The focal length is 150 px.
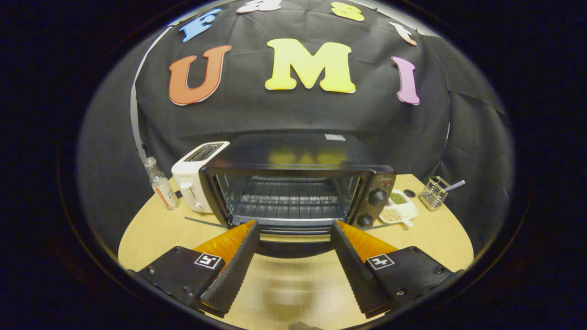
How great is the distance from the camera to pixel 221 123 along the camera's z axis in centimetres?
49.4

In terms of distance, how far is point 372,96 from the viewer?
0.492m

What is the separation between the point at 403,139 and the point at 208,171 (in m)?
0.783

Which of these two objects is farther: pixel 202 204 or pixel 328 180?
pixel 328 180

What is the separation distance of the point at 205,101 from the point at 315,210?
0.594m

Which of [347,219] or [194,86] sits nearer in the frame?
[347,219]

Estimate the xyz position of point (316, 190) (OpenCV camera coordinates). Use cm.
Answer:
(5.0, 7.4, 39.2)

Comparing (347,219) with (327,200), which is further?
(327,200)

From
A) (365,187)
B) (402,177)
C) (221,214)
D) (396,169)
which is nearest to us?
(365,187)

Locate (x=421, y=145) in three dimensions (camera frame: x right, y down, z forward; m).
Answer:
(0.694, -0.135, 0.595)

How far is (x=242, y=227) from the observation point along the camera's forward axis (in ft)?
0.429

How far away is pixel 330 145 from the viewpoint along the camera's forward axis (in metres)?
0.316

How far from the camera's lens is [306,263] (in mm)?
231

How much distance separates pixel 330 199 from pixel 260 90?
48.5 centimetres

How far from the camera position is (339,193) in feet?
1.140

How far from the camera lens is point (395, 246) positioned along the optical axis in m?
0.241

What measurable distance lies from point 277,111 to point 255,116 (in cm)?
8.6

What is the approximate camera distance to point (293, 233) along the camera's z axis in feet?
0.936

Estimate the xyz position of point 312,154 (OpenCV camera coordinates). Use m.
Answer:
(0.026, -0.025, 0.262)

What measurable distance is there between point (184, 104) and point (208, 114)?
0.153 meters

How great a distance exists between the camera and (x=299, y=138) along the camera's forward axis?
0.372m

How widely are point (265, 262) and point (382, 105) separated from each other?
73.4cm

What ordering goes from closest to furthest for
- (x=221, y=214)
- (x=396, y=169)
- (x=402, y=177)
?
1. (x=221, y=214)
2. (x=402, y=177)
3. (x=396, y=169)
